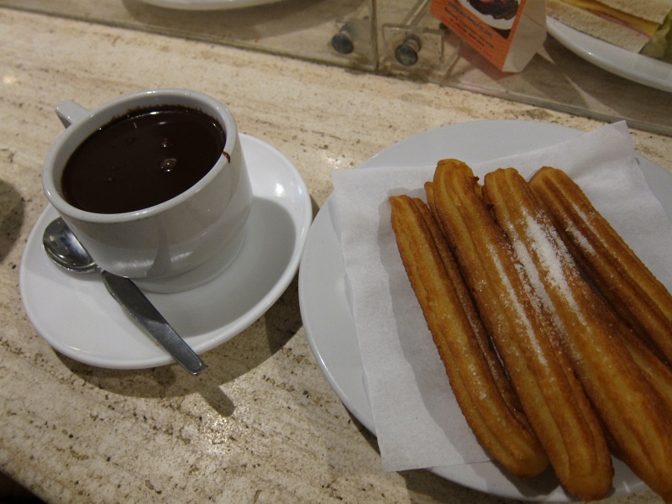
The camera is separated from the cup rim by 32.4 cm.
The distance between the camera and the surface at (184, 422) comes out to 31.7 cm.
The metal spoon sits 33.0 cm from the camera.
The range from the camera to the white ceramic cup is 28.7 cm.
